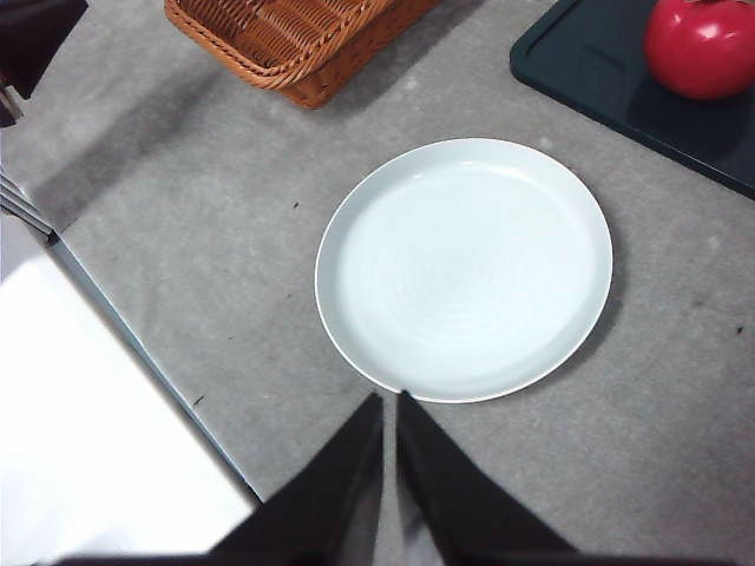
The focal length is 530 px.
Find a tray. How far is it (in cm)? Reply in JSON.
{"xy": [589, 65], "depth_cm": 39.0}
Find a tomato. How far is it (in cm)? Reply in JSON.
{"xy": [707, 47], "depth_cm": 30.9}
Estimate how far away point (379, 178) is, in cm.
38.1
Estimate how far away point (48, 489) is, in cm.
35.8
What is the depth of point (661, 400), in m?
0.288
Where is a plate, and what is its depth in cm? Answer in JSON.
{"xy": [464, 268], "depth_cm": 34.7}
